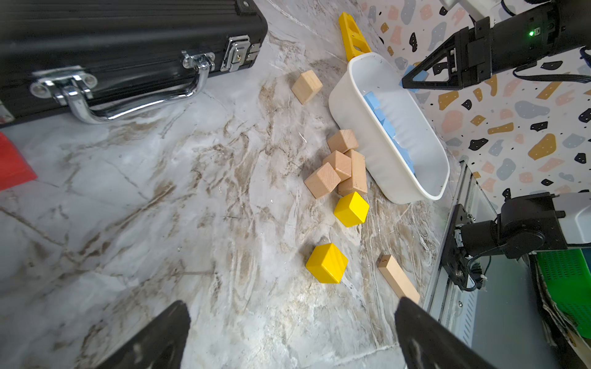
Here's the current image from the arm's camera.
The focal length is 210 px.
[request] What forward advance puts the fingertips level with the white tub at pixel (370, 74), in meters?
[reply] 0.38 meters
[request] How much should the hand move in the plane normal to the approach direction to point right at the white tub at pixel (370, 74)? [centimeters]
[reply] Right: 15 centimeters, up: 10 centimeters
